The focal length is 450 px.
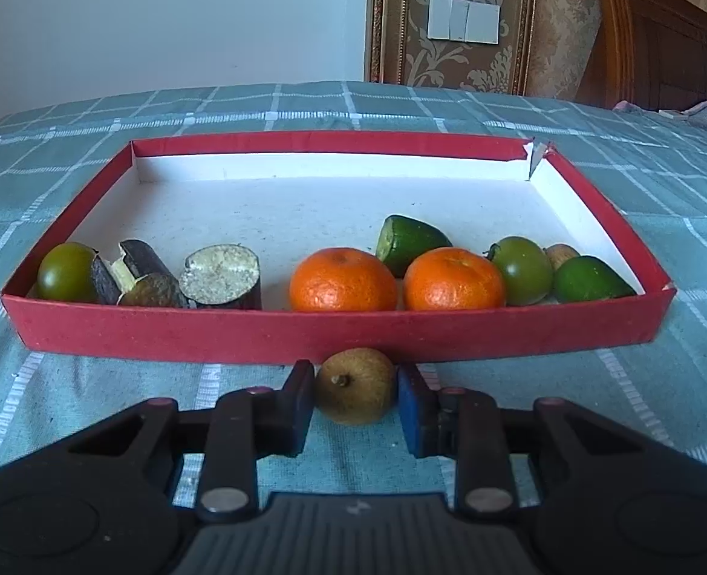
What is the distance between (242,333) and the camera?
16.5 cm

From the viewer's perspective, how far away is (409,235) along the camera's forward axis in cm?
21.8

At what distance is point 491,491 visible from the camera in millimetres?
64

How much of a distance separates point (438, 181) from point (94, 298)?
0.805ft

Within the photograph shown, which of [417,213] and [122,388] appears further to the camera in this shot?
[417,213]

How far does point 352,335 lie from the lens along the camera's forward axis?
0.17 m

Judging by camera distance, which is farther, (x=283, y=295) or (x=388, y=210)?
(x=388, y=210)

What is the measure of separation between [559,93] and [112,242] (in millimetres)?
1160

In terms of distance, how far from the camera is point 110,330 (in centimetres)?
16.3

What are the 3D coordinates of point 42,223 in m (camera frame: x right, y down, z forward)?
(-0.223, -0.042, 0.265)

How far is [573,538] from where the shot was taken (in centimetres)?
5.0

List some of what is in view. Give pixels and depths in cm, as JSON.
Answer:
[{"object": "red tray", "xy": [334, 332], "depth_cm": 16.6}, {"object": "brown fruit", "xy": [355, 385], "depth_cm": 14.7}]

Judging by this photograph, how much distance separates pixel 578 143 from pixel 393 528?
0.51 m

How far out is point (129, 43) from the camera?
2.166 ft

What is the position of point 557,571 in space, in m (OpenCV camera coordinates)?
(0.026, 0.037, 0.045)

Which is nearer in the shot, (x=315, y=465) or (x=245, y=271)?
(x=315, y=465)

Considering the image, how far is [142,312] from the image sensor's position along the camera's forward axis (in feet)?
0.51

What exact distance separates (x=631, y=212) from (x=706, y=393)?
0.20m
